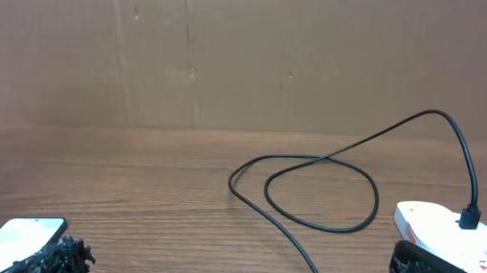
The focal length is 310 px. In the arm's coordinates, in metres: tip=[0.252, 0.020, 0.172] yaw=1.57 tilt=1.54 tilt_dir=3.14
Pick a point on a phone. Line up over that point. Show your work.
Phone: pixel (25, 234)
Spot straight below the gripper: below the picture
Offset right in the picture ~ -0.250 m
Offset up in the picture ~ 0.203 m
Picture right, in the arm's axes = (cos(yaw), sin(yaw)) = (cos(1.57), sin(1.57)) = (0.001, 1.000)
Picture up, in the arm's axes = (-sin(yaw), cos(yaw)) = (-1.000, 0.001)
Move = offset right * picture right + offset up * picture up = -0.250 * (0.001, 1.000) + 0.203 * (-1.000, 0.001) = (-0.203, -0.250) m
Target = tip + move = (0.252, 0.020) + (-0.203, -0.250) = (0.049, -0.230) m
Distance to move = sqrt((-0.203)**2 + (-0.250)**2) = 0.322 m
Lined up to begin with (within 0.02 m)? 0.322 >= 0.02, so no
